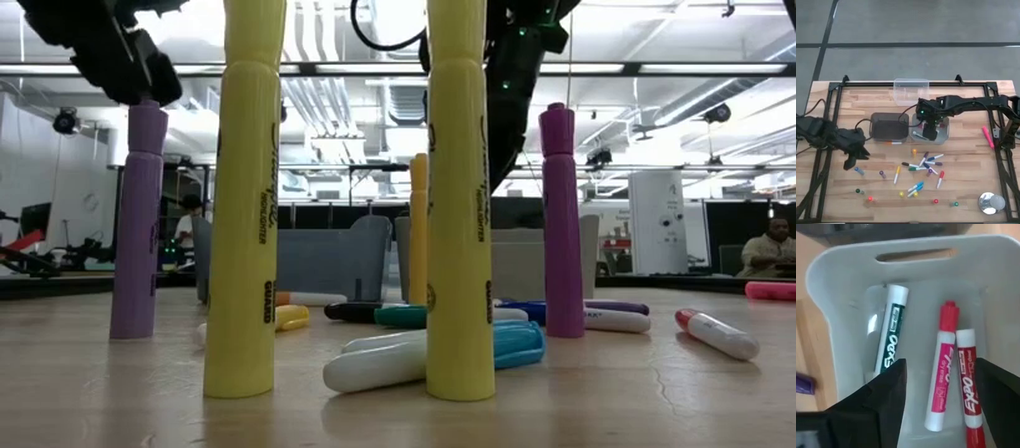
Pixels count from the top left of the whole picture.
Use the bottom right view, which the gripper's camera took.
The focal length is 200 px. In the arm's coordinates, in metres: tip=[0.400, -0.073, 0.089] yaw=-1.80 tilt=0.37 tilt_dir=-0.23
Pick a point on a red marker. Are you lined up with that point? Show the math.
Red marker: at (966, 379)
Spot straight below the gripper: (937, 356)
Error right in the image ≈ 0.028 m
Error up in the image ≈ -0.021 m
Image right, in the arm's axes = (cos(yaw), sin(yaw)) = (cos(-1.80), sin(-1.80)) = (-0.227, -0.974)
Image up, in the arm's axes = (-sin(yaw), cos(yaw)) = (0.974, -0.227)
Move = error right * image right + error up * image up = 0.028 * (-0.227, -0.974) + (-0.021) * (0.974, -0.227) = (-0.027, -0.023) m
Goal = tip + move = (0.400, -0.073) + (-0.027, -0.023) = (0.373, -0.096) m
Distance to move = sqrt((-0.027)^2 + (-0.023)^2) = 0.035 m
Lined up (within 0.02 m)? 0.035 >= 0.02, so no
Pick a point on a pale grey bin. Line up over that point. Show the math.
Pale grey bin: at (1014, 305)
Spot straight below the gripper: (937, 356)
Error right in the image ≈ 0.054 m
Error up in the image ≈ 0.040 m
Image right, in the arm's axes = (cos(yaw), sin(yaw)) = (cos(-1.80), sin(-1.80)) = (-0.227, -0.974)
Image up, in the arm's axes = (-sin(yaw), cos(yaw)) = (0.974, -0.227)
Move = error right * image right + error up * image up = 0.054 * (-0.227, -0.974) + 0.040 * (0.974, -0.227) = (0.027, -0.062) m
Goal = tip + move = (0.400, -0.073) + (0.027, -0.062) = (0.427, -0.135) m
Distance to move = sqrt(0.027^2 + (-0.062)^2) = 0.068 m
Lined up already (within 0.02 m)? 0.068 >= 0.02, so no
